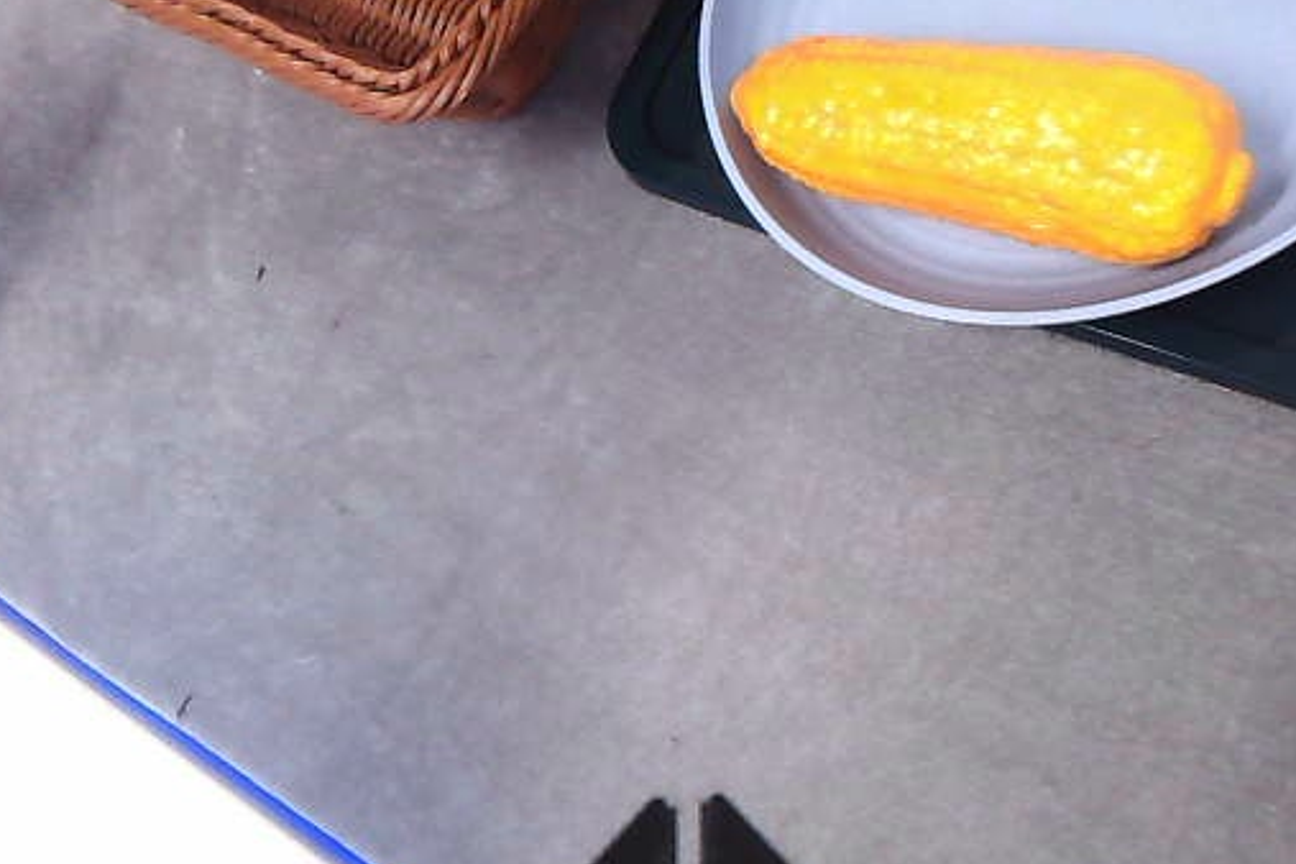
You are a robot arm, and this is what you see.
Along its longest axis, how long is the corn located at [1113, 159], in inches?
approximately 5 inches
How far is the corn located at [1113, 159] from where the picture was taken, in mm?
approximately 272 millimetres
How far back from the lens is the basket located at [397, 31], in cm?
approximately 42 centimetres
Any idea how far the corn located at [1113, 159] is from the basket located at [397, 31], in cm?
approximately 27 centimetres
